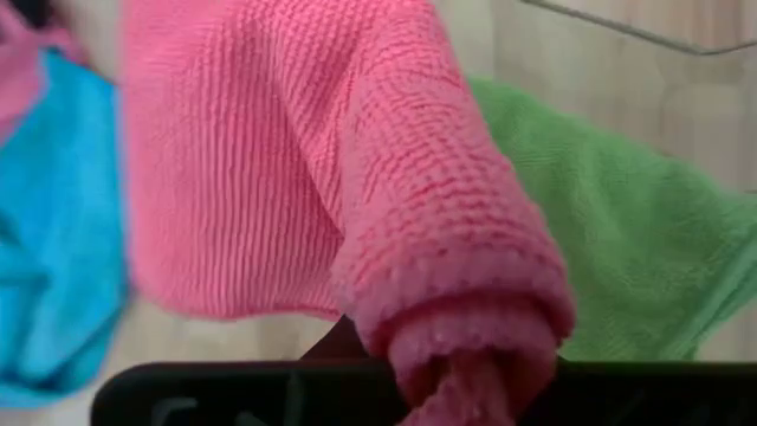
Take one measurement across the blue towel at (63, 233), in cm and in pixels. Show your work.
True size ≈ 26.2 cm
Edges: (63, 58), (63, 395)
Size in the image = 395 - 58 = 337 px
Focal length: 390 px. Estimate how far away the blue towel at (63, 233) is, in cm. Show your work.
Distance = focal length * true size / size in the image = 390 * 26.2 / 337 = 30.3 cm
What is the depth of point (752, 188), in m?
0.14
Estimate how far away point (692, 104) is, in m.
0.15
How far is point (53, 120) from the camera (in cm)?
29.5
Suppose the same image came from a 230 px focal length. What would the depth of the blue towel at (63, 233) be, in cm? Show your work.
Distance = focal length * true size / size in the image = 230 * 26.2 / 337 = 17.9 cm
